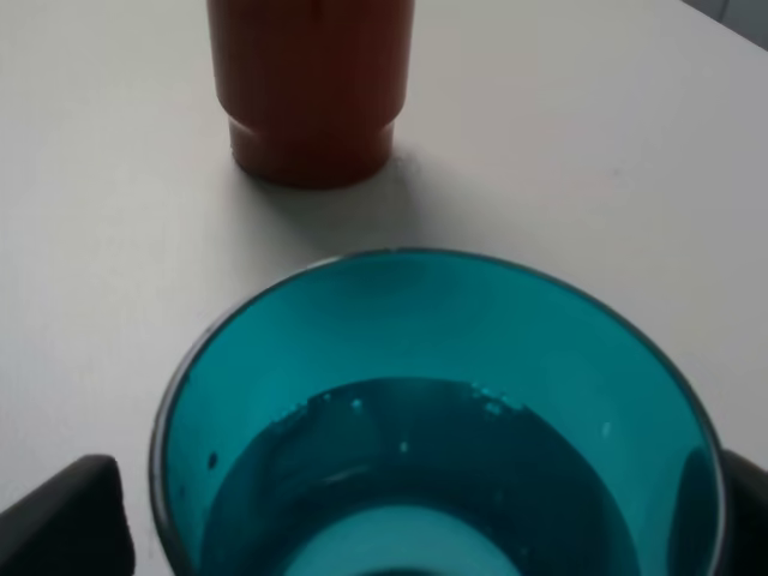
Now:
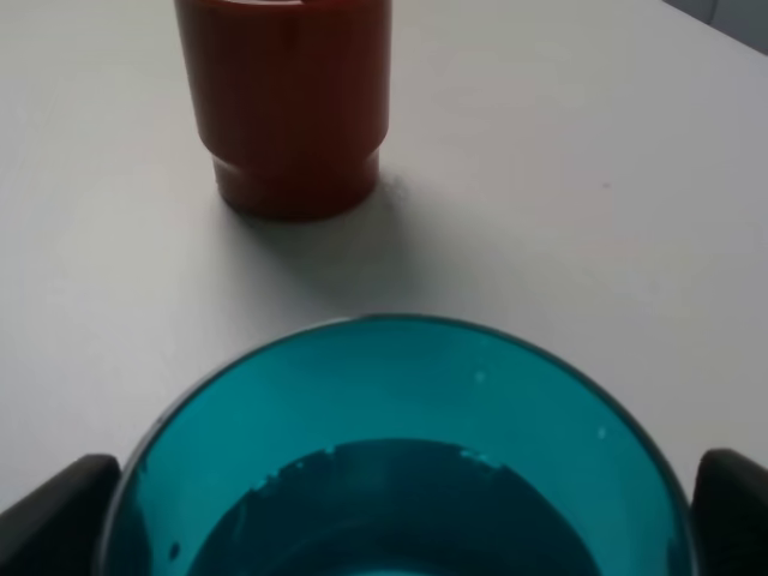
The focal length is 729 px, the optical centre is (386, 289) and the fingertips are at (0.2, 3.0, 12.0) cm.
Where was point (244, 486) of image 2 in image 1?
[275, 411]
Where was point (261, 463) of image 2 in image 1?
[287, 390]
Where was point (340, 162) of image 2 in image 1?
[356, 131]
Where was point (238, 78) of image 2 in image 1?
[261, 39]
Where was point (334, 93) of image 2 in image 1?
[355, 60]
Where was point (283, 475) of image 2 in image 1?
[312, 405]
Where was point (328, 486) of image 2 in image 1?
[346, 421]
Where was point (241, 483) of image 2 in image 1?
[273, 407]
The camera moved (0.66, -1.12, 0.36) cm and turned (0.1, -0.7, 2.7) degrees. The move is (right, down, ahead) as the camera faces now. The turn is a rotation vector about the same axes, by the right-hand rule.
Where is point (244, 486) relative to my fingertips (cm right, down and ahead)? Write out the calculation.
Same point in image 1: (275, 411)
Lens distortion: small
Corrected for the turn = (275, 411) rotated by (-0.1, 0.7, -2.7) degrees = (290, 417)
Parallax in y = 417 − 486 = -69 px
Pixels from centre = 417 − 289 = 128 px
Depth = (focal length × move down − pixels from centre × move ahead) ÷ parallax = (729 × (-1.12) − 128 × 0.36) ÷ (-69) = (-816.48 − 46.08) ÷ (-69) = -862.56 ÷ (-69) = 12.5 cm
Right of the camera = (x − centre x) × depth ÷ focal length = (244 − 386) × 12.5 ÷ 729 = -2.4 cm
Down from the camera = (y − centre y) × depth ÷ focal length = (486 − 289) × 12.5 ÷ 729 = 3.4 cm
Offset = (right, down, depth) − fingertips = (-2.4, 3.4, 12.5) − (0.2, 3.0, 12.0) = (-2.6, 0.4, 0.5) cm
Would closing now pinch that exact spot? maybe
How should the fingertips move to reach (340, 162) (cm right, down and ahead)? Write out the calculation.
Same point in image 1: (356, 131)
Lens distortion: small
Corrected for the turn = (356, 131) rotated by (-0.1, 0.7, -2.7) degrees = (358, 134)
Parallax in y = 134 − 162 = -28 px
Pixels from centre = 134 − 289 = -155 px
Depth = (focal length × move down − pixels from centre × move ahead) ÷ parallax = (729 × (-1.12) − (-155) × 0.36) ÷ (-28) = (-816.48 − (-55.8)) ÷ (-28) = -760.68 ÷ (-28) = 27.2 cm
Right of the camera = (x − centre x) × depth ÷ focal length = (340 − 386) × 27.2 ÷ 729 = -1.7 cm
Down from the camera = (y − centre y) × depth ÷ focal length = (162 − 289) × 27.2 ÷ 729 = -4.7 cm
Offset = (right, down, depth) − fingertips = (-1.7, -4.7, 27.2) − (0.2, 3.0, 12.0) = (-1.9, -7.7, 15.2) cm
Would closing now pinch that exact spot? no
